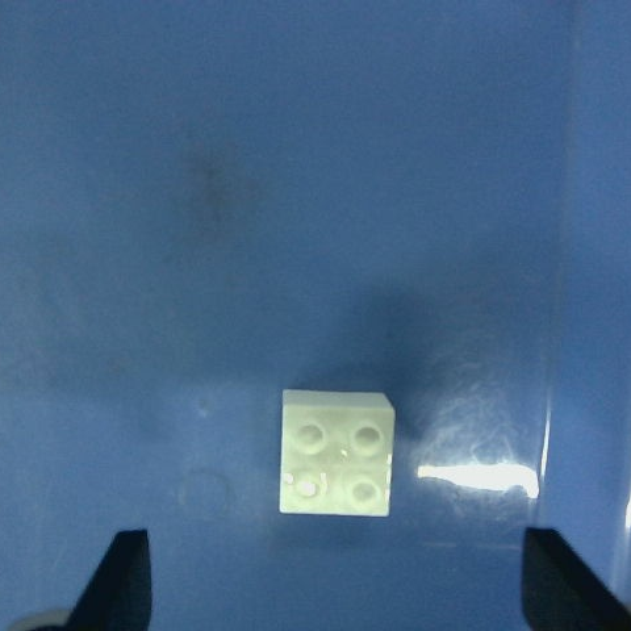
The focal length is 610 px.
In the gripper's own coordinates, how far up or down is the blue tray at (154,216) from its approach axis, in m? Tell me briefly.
Move 0.087 meters up.
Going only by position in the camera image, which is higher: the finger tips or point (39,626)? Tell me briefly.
The finger tips are higher in the camera image.
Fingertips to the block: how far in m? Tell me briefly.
Estimated at 0.043 meters.
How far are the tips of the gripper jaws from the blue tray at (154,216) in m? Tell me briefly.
0.126 meters away.
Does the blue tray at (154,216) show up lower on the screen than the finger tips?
No.
